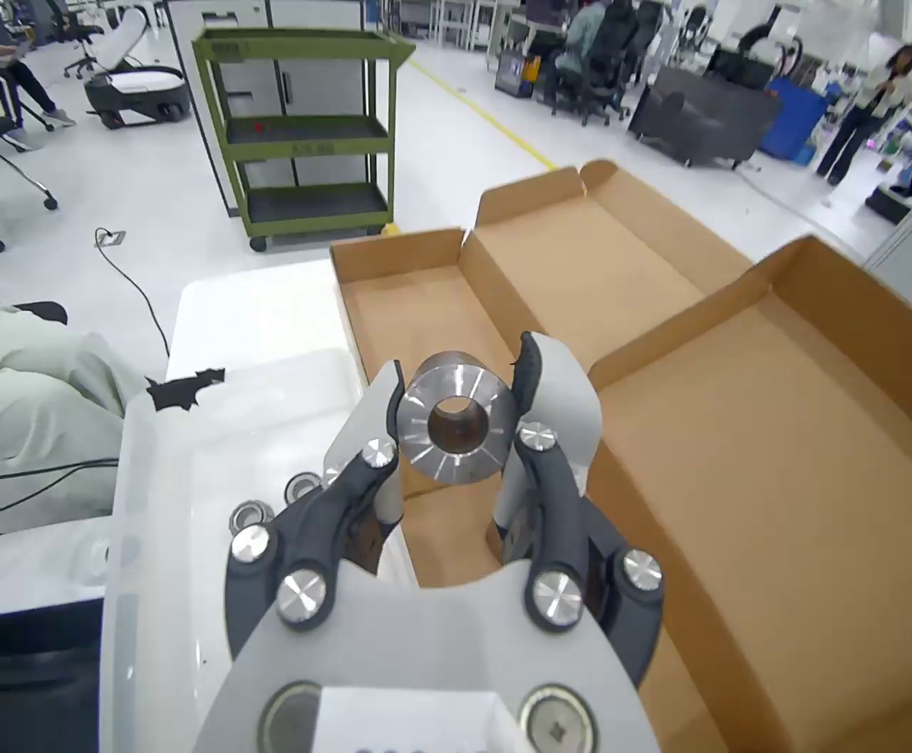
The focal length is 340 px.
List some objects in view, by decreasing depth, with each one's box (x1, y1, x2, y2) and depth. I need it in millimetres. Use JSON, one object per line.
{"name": "black office chair", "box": [551, 0, 638, 126], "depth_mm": 2829}
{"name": "black office chair", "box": [678, 5, 712, 51], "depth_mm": 2593}
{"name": "black office chair", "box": [626, 0, 668, 84], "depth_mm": 2464}
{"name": "white wheeled robot", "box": [85, 8, 190, 130], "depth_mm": 2162}
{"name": "green utility cart", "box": [193, 28, 415, 252], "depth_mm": 1452}
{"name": "grey metal cabinet", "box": [167, 0, 369, 215], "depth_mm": 1358}
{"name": "small metal bearing", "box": [284, 471, 321, 506], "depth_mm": 335}
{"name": "small metal bearing", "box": [229, 500, 274, 536], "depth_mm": 318}
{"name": "cardboard box", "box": [333, 162, 912, 753], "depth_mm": 259}

